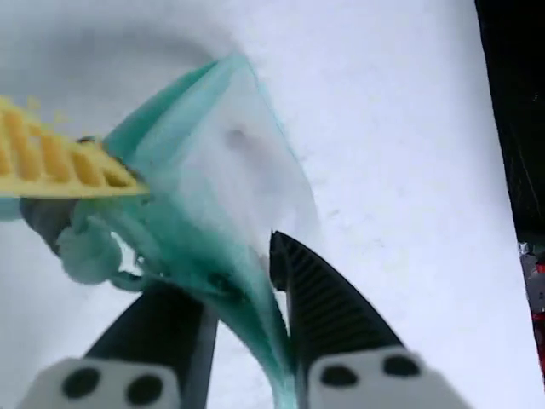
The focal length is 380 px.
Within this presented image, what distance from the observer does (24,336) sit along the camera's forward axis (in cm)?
22.9

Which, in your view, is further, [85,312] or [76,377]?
[85,312]

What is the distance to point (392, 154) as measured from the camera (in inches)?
15.11

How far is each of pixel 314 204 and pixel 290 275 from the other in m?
0.206

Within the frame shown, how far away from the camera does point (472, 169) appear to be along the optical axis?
1.440 feet

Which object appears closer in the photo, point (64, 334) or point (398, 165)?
point (64, 334)

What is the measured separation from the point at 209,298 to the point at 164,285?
0.014 metres

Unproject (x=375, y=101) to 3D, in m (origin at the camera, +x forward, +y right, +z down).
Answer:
(0.378, 0.092, -0.101)

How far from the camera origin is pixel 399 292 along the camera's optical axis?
372 millimetres

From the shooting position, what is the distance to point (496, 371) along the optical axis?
16.84 inches

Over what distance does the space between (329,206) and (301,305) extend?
0.783 feet

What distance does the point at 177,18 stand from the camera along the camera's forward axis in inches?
11.44

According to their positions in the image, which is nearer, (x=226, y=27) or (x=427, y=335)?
(x=226, y=27)

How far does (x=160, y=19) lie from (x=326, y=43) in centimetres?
15.0

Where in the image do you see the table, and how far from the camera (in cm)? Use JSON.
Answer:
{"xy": [383, 127], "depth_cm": 38.0}

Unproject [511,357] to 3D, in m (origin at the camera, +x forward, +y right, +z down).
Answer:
(0.442, 0.265, 0.175)

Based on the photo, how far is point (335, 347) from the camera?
0.296 feet

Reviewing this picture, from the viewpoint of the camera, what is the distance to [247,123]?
0.276m
